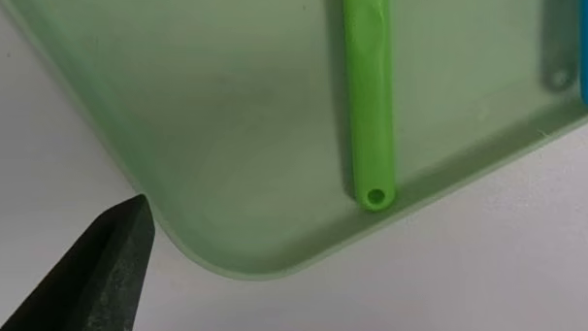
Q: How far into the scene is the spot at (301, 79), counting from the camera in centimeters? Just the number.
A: 21.8
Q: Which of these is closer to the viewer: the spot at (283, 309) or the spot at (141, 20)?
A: spot at (141, 20)
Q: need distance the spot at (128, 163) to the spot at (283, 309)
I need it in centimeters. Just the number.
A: 8.1
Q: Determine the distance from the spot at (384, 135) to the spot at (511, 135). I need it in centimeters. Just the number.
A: 4.7
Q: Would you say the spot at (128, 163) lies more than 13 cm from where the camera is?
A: Yes.
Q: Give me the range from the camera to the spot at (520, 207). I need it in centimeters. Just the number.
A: 23.1
